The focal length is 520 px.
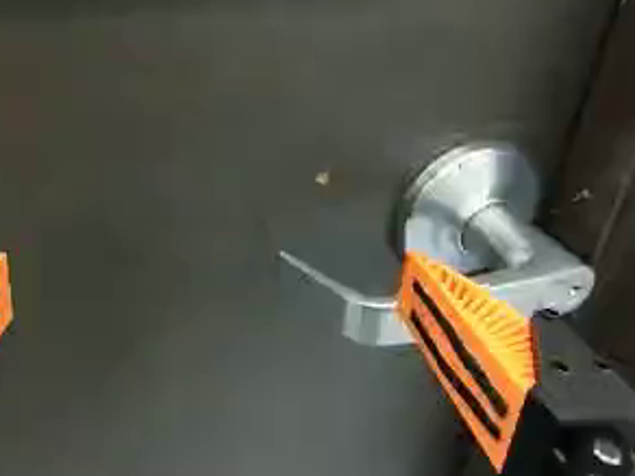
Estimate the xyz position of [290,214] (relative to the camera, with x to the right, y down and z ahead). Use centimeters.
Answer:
(-1.5, -1.3, 27.8)

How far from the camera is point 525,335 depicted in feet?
0.509

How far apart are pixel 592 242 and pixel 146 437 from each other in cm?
28.4

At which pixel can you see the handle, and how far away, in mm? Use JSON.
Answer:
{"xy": [503, 235], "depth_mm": 292}

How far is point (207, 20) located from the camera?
0.204m

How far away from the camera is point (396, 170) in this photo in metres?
0.291

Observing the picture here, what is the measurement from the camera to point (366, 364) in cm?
37.0

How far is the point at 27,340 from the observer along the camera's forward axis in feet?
0.816

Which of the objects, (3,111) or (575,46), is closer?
(3,111)

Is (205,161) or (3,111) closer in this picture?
(3,111)

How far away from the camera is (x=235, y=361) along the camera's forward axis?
0.321 metres

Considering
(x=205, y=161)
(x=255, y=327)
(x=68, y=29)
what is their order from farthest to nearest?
1. (x=255, y=327)
2. (x=205, y=161)
3. (x=68, y=29)

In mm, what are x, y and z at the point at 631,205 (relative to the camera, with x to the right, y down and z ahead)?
(160, -21, 316)

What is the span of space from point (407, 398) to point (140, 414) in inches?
7.47

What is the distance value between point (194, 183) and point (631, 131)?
0.229m

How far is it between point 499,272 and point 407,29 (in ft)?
0.392

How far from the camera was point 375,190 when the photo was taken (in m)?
0.292

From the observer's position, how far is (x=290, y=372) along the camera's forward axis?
345 millimetres
